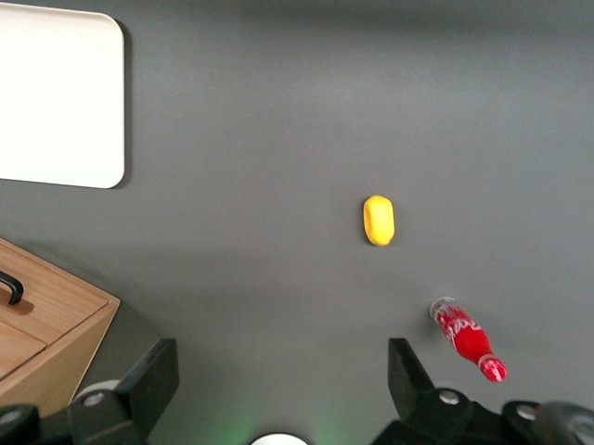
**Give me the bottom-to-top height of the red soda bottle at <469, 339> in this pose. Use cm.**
18.5 centimetres

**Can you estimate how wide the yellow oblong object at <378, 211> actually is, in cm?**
4.6 centimetres

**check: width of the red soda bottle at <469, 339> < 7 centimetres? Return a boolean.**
True

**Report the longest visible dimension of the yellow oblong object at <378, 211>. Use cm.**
8.0 centimetres

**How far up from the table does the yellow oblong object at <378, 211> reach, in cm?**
4.6 centimetres

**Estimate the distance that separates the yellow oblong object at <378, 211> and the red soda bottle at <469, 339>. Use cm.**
22.8 centimetres

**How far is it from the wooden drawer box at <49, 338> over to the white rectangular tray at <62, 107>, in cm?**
35.8 centimetres

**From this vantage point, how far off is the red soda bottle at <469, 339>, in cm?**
51.3 centimetres

